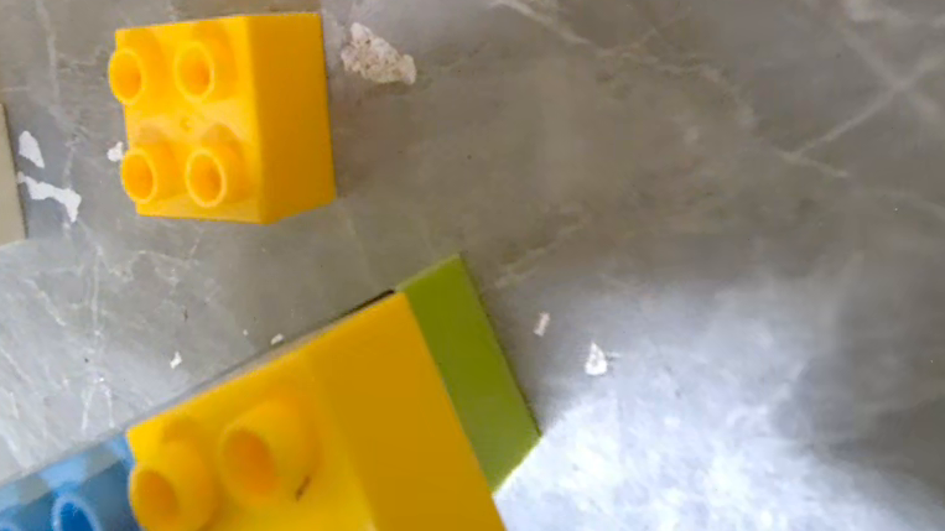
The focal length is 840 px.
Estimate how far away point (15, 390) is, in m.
0.21
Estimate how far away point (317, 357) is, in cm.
9.5
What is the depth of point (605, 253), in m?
0.12
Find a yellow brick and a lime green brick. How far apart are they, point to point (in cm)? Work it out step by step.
Yellow brick: pixel (307, 482), depth ≈ 9.2 cm
Lime green brick: pixel (447, 307), depth ≈ 12.7 cm
Difference across the image ≈ 2.1 cm
Depth difference = 12.7 − 9.2 = 3.5 cm
Straight-line distance = √(difference across the image² + depth difference²) = √(2.1² + 3.5²) = 4.1 cm
